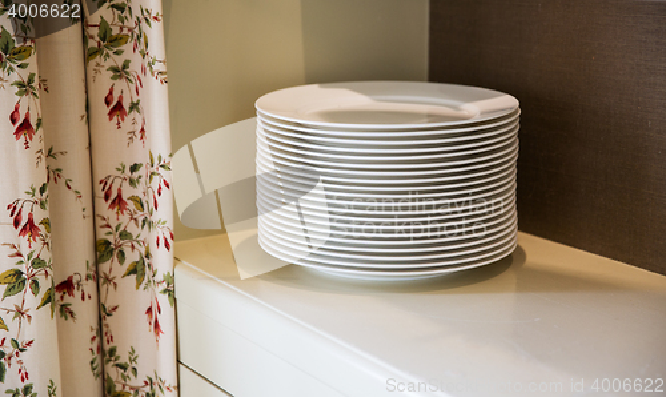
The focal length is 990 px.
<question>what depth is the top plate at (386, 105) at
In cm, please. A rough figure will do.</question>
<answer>110 cm</answer>
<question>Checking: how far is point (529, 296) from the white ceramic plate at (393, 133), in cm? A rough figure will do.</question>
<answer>21 cm</answer>
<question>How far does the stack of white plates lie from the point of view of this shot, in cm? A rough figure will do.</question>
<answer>96 cm</answer>
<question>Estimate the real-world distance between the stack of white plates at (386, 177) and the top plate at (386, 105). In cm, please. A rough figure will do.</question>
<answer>16 cm</answer>
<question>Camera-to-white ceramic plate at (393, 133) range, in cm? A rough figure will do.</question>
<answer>94 cm</answer>
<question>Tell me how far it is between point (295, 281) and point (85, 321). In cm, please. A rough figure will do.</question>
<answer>24 cm</answer>
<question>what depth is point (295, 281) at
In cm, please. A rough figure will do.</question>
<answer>103 cm</answer>
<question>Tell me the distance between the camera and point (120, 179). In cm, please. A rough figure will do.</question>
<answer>107 cm</answer>
